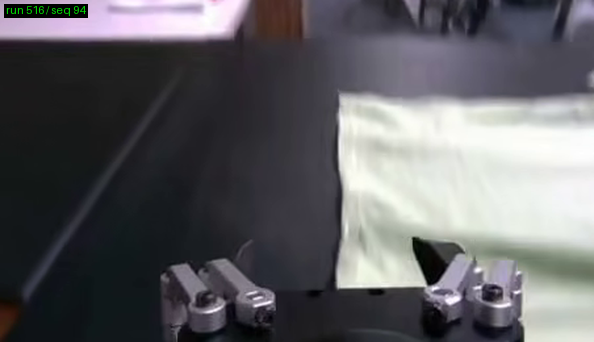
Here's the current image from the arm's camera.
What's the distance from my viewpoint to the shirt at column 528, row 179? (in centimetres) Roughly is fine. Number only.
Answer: 39
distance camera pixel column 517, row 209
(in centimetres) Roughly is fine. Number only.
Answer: 36
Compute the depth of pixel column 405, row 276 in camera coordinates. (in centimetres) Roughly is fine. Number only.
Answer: 31
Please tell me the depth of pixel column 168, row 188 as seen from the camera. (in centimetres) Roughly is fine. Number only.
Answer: 40
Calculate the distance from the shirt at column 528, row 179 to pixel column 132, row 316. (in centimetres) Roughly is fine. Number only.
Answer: 35
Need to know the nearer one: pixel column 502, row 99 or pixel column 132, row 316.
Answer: pixel column 132, row 316
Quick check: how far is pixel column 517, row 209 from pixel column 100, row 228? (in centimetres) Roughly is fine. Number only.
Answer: 34
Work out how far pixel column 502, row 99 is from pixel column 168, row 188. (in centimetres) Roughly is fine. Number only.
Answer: 40
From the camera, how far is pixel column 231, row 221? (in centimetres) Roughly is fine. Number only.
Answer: 36
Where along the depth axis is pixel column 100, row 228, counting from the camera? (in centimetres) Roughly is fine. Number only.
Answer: 36
